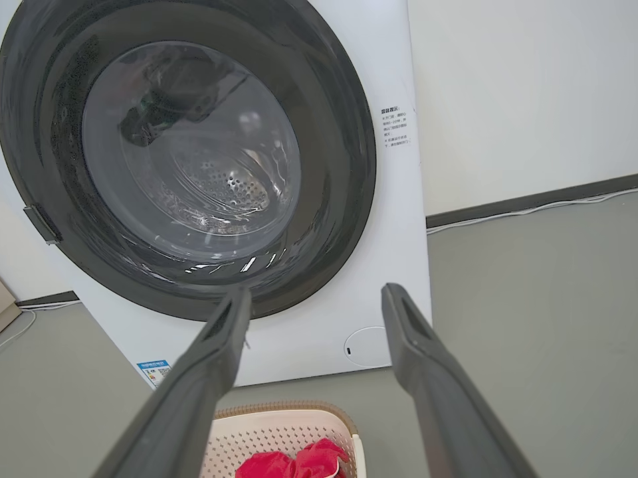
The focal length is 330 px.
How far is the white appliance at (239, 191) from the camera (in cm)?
49.1
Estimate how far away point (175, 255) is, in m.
0.54
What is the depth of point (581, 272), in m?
0.78
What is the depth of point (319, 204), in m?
0.48
